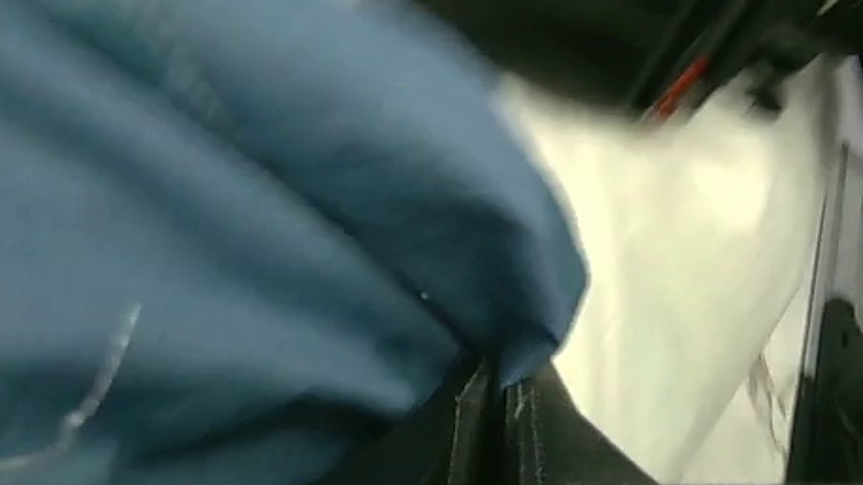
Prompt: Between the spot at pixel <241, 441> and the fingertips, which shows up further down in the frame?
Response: The spot at pixel <241, 441>.

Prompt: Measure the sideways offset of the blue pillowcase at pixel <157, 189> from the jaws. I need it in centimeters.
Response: Left 5.4 centimeters.

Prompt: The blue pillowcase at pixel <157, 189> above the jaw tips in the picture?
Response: Yes.

